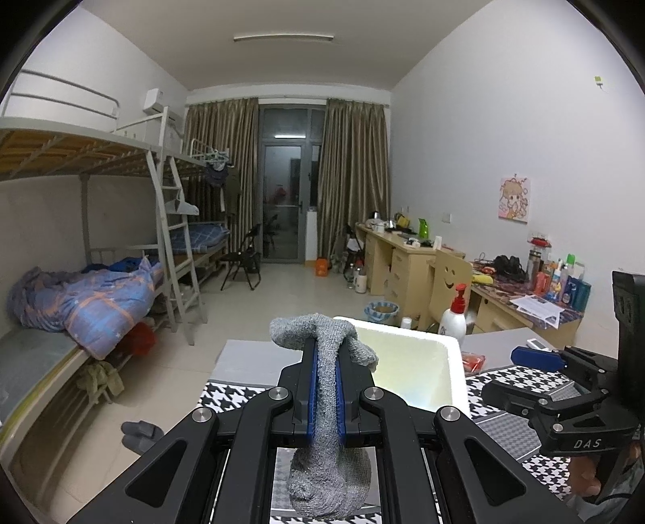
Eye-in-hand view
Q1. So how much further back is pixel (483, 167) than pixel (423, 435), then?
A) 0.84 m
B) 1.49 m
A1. B

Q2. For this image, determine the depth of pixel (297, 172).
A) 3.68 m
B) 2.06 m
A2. A

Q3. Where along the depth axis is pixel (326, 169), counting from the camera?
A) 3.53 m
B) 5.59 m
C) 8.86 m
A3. A

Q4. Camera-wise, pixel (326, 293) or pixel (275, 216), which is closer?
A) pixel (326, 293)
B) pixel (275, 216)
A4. A

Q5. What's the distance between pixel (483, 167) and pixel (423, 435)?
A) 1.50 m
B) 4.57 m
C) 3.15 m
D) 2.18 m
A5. D

